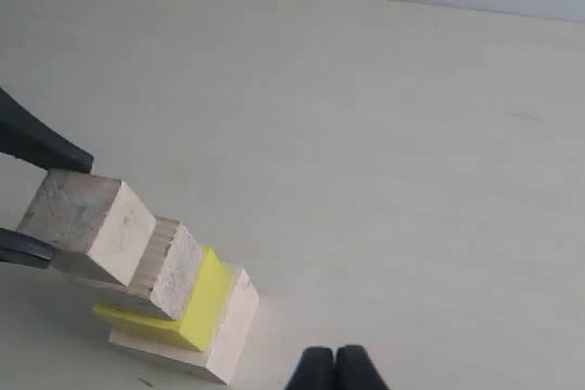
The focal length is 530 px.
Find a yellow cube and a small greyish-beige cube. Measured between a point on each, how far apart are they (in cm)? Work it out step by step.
Yellow cube: pixel (189, 332), depth ≈ 35.3 cm
Small greyish-beige cube: pixel (97, 226), depth ≈ 26.8 cm
Difference across the image ≈ 7.2 cm
Depth difference = 35.3 - 26.8 = 8.5 cm
Total distance = sqrt(difference across the image^2 + depth difference^2) = sqrt(7.2^2 + 8.5^2) = 11.1 cm
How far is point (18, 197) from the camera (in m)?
0.540
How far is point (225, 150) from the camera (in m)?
0.553
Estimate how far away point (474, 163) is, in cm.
53.4
